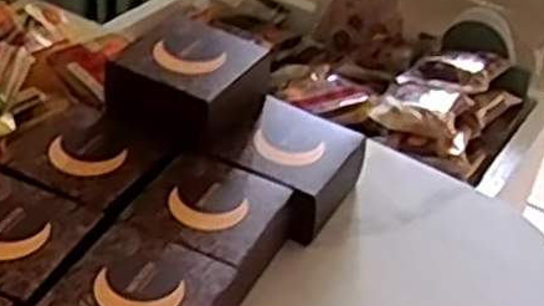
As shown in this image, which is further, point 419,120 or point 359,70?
point 359,70

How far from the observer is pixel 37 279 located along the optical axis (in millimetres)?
519

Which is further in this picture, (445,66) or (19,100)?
(445,66)

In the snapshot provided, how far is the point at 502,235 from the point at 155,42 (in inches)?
11.12

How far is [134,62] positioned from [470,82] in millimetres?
419

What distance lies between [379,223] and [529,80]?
41.5cm

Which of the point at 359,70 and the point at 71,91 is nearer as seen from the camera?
the point at 71,91

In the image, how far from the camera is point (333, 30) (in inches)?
42.03

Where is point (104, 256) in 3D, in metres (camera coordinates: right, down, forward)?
(-0.099, 0.061, 0.537)

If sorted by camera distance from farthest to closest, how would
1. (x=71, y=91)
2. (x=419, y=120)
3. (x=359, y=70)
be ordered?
(x=359, y=70) > (x=419, y=120) > (x=71, y=91)

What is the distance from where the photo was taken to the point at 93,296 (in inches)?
20.13

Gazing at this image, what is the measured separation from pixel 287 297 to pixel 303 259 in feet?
0.134

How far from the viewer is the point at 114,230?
55.5 centimetres

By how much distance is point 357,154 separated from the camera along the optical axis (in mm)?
648

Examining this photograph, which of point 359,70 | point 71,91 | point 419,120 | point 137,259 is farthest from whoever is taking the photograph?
point 359,70

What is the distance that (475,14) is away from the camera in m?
0.985

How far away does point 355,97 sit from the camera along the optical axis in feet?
2.920

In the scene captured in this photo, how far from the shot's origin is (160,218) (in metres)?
0.570

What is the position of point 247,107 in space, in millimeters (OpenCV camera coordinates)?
(-18, -33, 666)

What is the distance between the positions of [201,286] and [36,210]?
11.7 cm

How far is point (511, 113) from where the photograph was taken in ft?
3.141

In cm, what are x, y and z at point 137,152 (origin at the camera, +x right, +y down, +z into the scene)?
(-9.1, 0.0, 61.3)

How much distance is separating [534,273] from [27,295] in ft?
1.107
